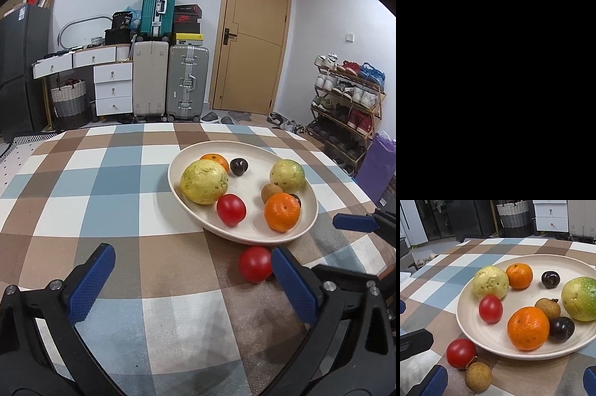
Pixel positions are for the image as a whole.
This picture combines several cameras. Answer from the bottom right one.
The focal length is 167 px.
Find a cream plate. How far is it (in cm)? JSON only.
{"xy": [575, 264], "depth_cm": 23.9}
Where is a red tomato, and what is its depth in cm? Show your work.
Position in the image: (490, 309)
Endpoints: (490, 295), (490, 324)
Size in pixels = 324 - 295 = 29 px
Actual size ≈ 3.5 cm
Depth = focal length · actual size / size in pixels = 167 · 3.5 / 29 = 20.2 cm
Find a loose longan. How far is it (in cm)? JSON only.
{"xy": [479, 376], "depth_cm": 13.4}
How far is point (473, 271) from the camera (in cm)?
32.2
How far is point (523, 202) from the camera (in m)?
1.511
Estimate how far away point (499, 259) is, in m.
0.344
